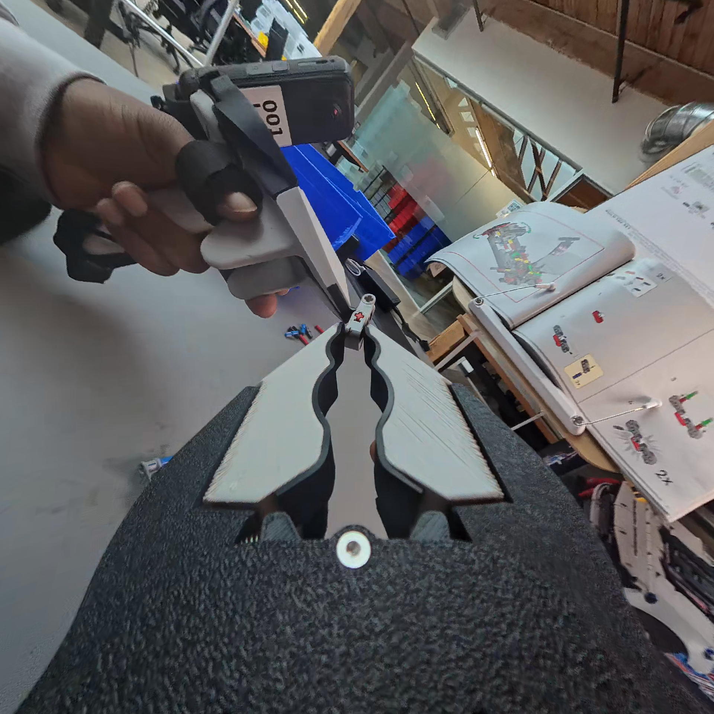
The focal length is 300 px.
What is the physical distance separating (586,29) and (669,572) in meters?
5.511

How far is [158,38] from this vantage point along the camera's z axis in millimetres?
3308

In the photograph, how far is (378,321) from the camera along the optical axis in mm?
592

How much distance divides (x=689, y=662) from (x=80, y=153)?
72.5cm

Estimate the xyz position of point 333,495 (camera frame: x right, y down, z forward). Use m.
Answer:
(-0.019, 0.112, 0.242)

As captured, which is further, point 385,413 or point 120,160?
point 120,160

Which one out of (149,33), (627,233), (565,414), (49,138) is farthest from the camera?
(149,33)

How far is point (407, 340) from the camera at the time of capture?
650 millimetres

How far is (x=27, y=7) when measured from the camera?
38.0 cm

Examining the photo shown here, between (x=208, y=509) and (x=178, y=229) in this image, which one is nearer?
(x=208, y=509)

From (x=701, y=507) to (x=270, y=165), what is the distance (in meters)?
0.585

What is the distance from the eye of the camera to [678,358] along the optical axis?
346 mm

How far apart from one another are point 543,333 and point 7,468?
46.5 centimetres

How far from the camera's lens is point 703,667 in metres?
0.340

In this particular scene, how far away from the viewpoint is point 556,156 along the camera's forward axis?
358.7 centimetres

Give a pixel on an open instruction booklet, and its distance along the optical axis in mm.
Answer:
(579, 309), 378 mm

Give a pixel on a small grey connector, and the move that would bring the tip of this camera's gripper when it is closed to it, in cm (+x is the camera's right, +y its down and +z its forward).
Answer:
[360, 320], offset (0.2, -0.3, -0.8)

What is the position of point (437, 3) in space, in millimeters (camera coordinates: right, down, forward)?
(1214, -5323, 4516)

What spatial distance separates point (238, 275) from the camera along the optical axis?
18.1cm
